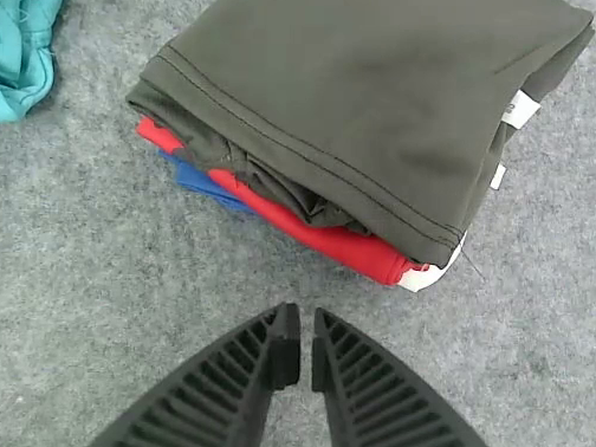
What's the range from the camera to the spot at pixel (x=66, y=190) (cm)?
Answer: 27cm.
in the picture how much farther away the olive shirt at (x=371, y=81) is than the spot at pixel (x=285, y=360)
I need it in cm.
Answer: The gap is 11cm.
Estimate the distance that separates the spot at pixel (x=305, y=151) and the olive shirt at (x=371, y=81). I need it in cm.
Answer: I get 4cm.
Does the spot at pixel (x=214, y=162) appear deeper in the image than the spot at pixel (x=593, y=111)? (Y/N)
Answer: N
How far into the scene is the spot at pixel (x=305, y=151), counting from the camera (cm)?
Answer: Roughly 23cm from the viewpoint.
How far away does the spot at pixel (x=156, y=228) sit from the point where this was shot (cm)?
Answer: That's 27cm.
